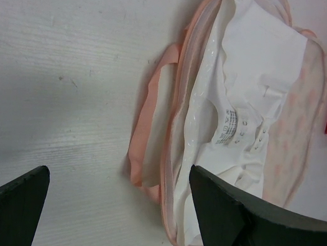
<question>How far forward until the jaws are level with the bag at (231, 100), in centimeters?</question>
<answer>12.2 cm</answer>
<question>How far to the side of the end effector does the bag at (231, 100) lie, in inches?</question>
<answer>right: 4.6 in</answer>
